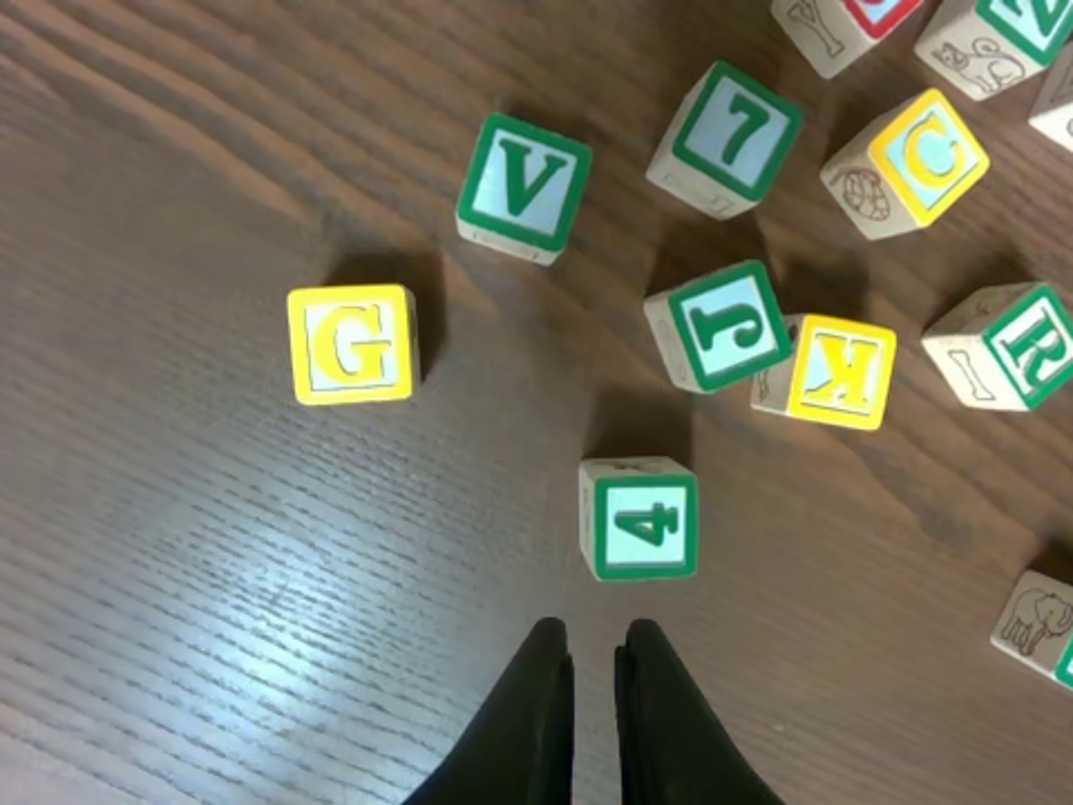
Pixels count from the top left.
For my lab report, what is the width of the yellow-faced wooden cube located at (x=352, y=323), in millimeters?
31 millimeters
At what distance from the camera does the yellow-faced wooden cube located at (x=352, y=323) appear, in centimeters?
18.9 centimeters
